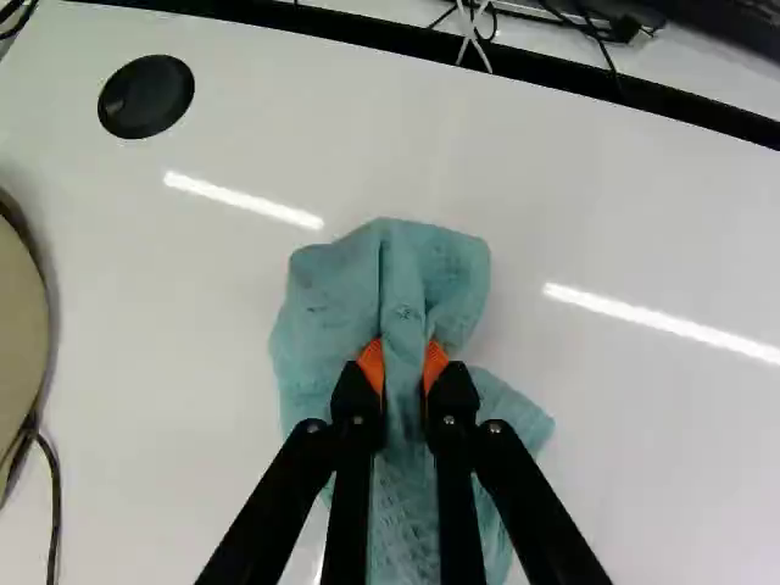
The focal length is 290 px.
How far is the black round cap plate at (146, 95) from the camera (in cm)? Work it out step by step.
True size ≈ 9.0 cm
Edges: (110, 132), (182, 61)
Size in pixels = sqrt((182 - 110)^2 + (132 - 61)^2) = 101 px
Distance from the camera = focal length * true size / size in pixels = 290 * 9.0 / 101 = 25.8 cm
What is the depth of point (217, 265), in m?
0.22
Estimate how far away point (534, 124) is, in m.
0.24
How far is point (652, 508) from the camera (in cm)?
19.1
